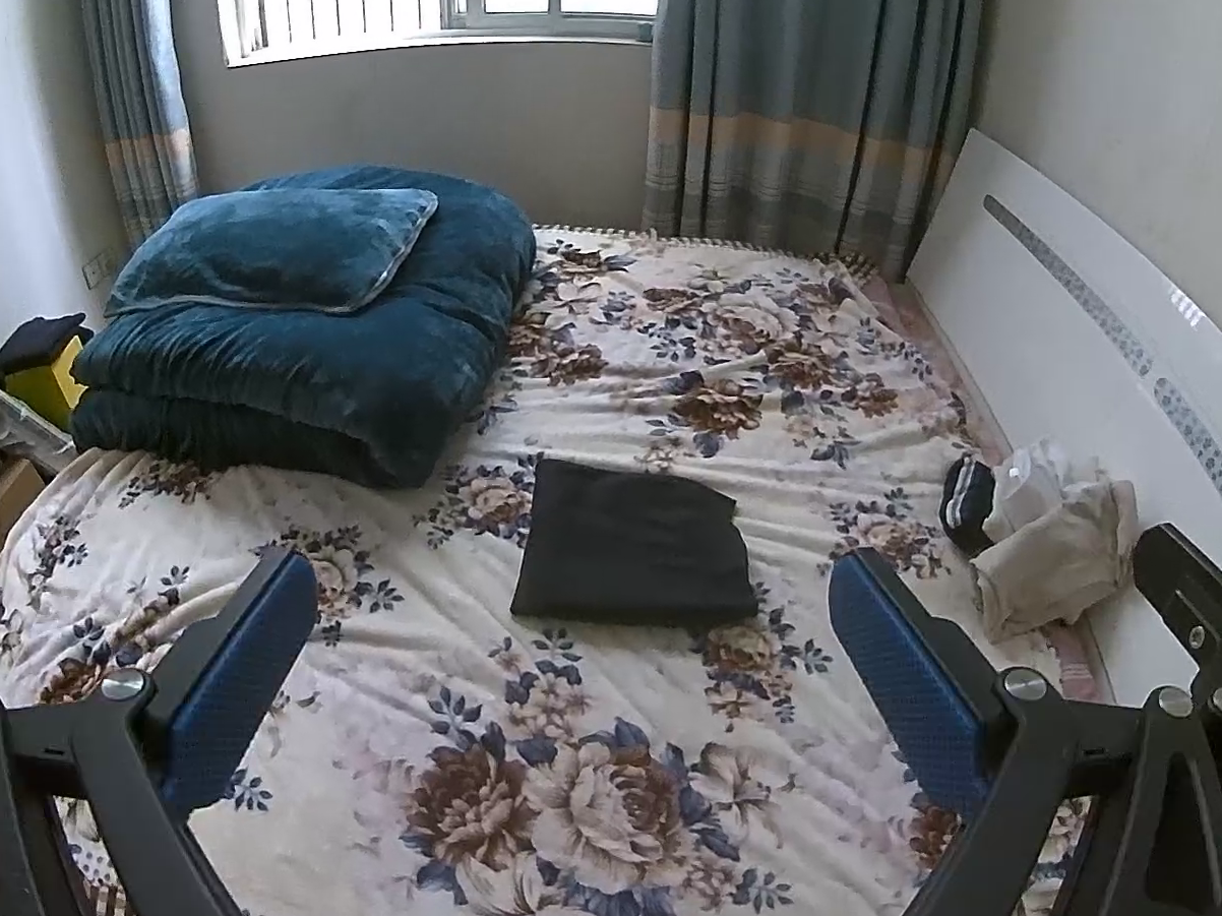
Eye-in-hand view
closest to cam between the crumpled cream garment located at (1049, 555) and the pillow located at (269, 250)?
the crumpled cream garment
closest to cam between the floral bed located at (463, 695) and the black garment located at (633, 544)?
the floral bed
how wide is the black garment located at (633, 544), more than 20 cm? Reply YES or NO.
YES
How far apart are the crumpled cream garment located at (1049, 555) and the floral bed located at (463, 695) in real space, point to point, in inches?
32.7 in
